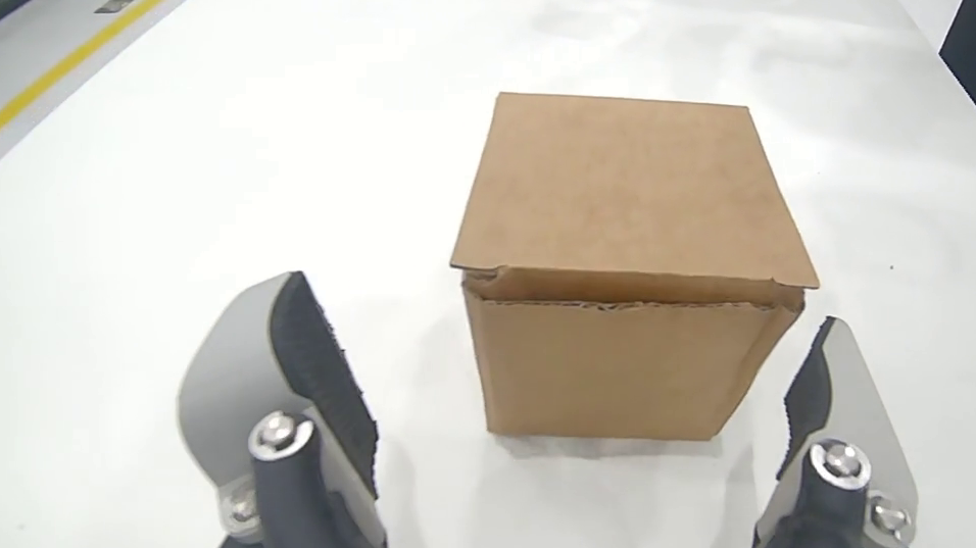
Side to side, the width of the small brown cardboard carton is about 80 mm.
